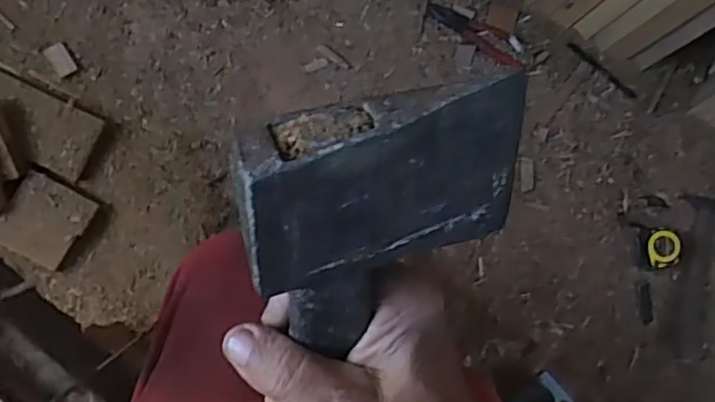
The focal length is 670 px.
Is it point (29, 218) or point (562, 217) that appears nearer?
point (29, 218)

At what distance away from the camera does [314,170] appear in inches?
8.80

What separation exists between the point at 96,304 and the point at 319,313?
2.873 ft

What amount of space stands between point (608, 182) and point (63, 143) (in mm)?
908

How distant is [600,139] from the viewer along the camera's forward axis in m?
1.154

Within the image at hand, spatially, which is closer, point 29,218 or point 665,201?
point 29,218

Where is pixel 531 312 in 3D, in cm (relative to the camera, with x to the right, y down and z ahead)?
(30.6, 19.6, 118.5)

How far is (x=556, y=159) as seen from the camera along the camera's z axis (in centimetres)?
115.0

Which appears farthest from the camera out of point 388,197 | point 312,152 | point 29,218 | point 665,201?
point 665,201

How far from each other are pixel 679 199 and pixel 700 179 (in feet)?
0.161

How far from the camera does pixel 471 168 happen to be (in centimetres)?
25.9

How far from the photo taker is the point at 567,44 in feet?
3.738

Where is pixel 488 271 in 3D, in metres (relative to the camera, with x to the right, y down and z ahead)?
(0.229, 0.122, 1.172)

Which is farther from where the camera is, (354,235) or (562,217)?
(562,217)

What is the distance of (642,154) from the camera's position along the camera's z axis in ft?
3.802

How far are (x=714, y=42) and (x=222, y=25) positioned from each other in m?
0.830

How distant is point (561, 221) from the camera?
3.793 feet

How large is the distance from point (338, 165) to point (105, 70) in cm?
96.4

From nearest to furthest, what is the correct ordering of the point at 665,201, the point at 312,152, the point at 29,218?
the point at 312,152 → the point at 29,218 → the point at 665,201

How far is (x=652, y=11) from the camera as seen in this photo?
1016mm

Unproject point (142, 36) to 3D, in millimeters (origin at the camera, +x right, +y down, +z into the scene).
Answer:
(-348, -266, 1090)

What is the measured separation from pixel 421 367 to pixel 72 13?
98.1cm

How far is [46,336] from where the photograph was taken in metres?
0.634
